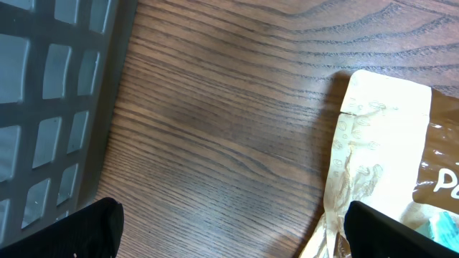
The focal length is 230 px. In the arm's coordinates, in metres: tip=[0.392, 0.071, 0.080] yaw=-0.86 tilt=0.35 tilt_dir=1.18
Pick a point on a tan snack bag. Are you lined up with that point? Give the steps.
Tan snack bag: pixel (380, 144)
Where the gripper would land: (247, 158)
Gap right in the picture ≈ 0.075 m
Gap up in the picture ≈ 0.021 m
Picture right, in the arm's axes = (cos(yaw), sin(yaw)) = (cos(-0.86), sin(-0.86)) = (0.652, -0.758)
Picture up, in the arm's axes = (-sin(yaw), cos(yaw)) = (0.758, 0.652)
Move = gap right × picture right + gap up × picture up = 0.075 × (0.652, -0.758) + 0.021 × (0.758, 0.652) = (0.065, -0.043) m
Target = tip + move = (0.392, 0.071) + (0.065, -0.043) = (0.457, 0.028) m
Distance to move = √(0.065² + (-0.043)²) = 0.078 m
Lined up (within 0.02 m)? 0.078 ≥ 0.02, so no
